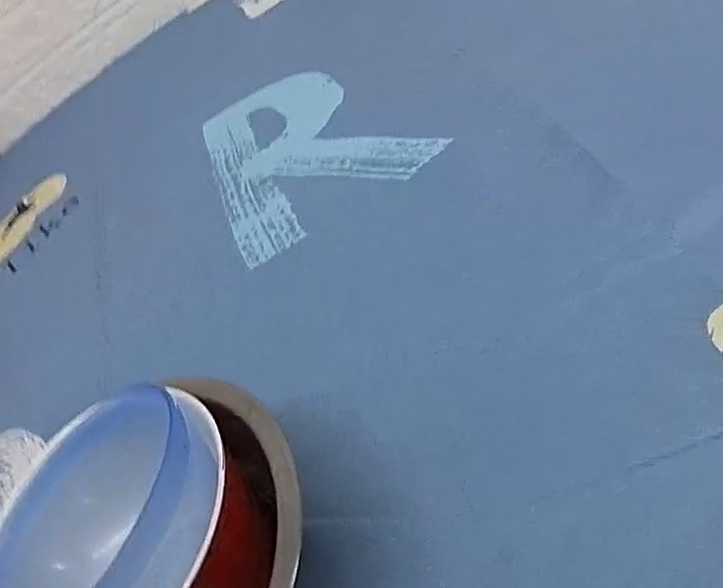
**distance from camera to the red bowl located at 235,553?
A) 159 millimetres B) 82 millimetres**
A) 159 millimetres

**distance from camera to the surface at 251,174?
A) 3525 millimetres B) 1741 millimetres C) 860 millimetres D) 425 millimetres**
D) 425 millimetres

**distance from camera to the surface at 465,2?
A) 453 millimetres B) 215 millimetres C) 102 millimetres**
A) 453 millimetres

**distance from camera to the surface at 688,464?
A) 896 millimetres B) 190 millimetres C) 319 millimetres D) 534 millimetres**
B) 190 millimetres

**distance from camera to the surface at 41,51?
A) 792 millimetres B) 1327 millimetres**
A) 792 millimetres

